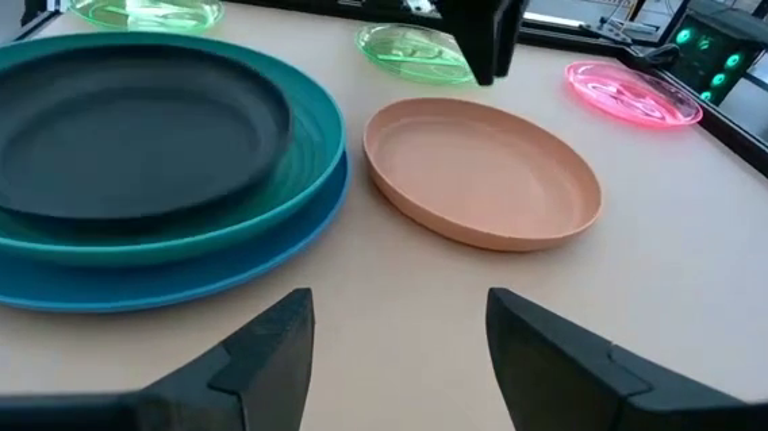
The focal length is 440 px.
To center on the blue plate seen at [7, 279], the arm must translate left.
The gripper's remaining advance to be level with the blue plate seen at [7, 279] is 78 mm.
The sideways correction needed to align the end effector with the green plate seen at [196, 241] is 84 mm to the left.
